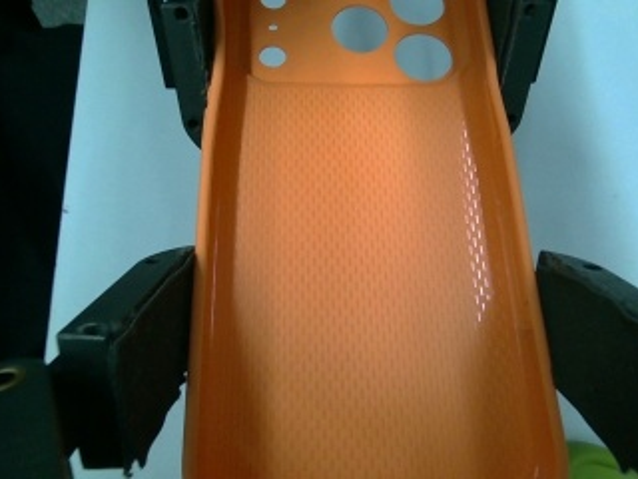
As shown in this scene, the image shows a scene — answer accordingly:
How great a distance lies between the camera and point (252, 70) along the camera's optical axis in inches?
4.12

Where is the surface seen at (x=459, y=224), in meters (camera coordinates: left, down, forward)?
(-0.031, -0.003, 0.095)

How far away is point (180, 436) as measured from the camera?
0.18 metres

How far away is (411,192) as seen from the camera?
0.316 feet

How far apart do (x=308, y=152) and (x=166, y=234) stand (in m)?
0.12

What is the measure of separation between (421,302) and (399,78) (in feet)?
0.18

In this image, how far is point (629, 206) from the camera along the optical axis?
0.660 ft

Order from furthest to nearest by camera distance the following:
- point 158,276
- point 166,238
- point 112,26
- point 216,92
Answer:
1. point 112,26
2. point 166,238
3. point 216,92
4. point 158,276

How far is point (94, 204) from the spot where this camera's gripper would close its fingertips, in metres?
0.15

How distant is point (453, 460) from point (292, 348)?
3.7cm

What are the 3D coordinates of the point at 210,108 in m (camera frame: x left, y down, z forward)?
(0.023, -0.028, 0.093)

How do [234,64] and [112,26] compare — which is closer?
[234,64]

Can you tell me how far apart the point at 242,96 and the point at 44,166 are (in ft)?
0.76

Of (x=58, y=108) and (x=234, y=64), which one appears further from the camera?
(x=58, y=108)

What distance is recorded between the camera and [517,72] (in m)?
0.10

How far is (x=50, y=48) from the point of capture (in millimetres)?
298

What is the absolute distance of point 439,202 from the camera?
0.10 m

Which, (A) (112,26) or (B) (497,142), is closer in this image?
(B) (497,142)

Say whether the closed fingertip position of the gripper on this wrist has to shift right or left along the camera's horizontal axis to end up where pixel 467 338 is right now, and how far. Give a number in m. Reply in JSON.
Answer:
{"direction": "right", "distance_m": 0.021}

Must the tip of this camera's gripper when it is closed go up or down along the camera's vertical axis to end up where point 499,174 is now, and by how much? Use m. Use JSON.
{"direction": "up", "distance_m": 0.020}

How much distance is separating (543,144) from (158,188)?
0.608 ft

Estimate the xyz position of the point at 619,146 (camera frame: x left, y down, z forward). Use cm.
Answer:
(-14.6, -4.5, 20.9)

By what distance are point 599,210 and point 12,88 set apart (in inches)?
13.86

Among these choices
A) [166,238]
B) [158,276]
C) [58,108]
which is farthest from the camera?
[58,108]

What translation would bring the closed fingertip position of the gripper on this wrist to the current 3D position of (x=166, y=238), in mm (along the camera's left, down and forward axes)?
(78, -7, 84)

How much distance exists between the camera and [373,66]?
0.10 m

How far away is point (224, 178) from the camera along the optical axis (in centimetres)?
9.4
